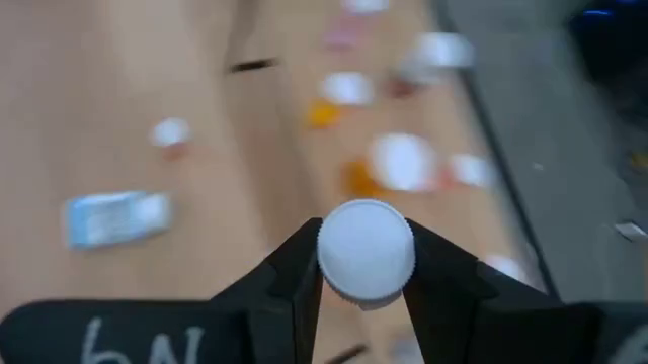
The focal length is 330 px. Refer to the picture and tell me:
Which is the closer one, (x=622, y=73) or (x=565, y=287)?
(x=565, y=287)

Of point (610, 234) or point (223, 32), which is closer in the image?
point (223, 32)

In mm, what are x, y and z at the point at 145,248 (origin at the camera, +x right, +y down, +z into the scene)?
(-189, 71, 354)

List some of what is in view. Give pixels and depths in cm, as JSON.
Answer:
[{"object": "white cap", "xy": [365, 251], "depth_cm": 8.8}]

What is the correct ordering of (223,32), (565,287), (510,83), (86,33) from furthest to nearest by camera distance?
(510,83)
(565,287)
(223,32)
(86,33)

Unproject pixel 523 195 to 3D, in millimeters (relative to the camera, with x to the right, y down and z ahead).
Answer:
(1020, 68, 1657)

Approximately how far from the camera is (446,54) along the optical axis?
276 millimetres

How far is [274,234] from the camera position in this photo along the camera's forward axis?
40.9cm

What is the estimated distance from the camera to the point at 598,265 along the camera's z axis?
1.765 meters

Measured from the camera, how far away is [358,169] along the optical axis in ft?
0.886

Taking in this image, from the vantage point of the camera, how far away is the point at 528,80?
1853 mm

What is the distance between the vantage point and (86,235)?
30.4 cm

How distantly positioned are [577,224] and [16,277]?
2215 millimetres

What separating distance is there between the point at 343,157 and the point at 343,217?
212 millimetres

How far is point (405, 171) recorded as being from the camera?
241 mm

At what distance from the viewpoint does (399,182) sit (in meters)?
0.237

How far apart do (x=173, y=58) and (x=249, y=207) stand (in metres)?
0.206

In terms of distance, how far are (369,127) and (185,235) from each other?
234 mm
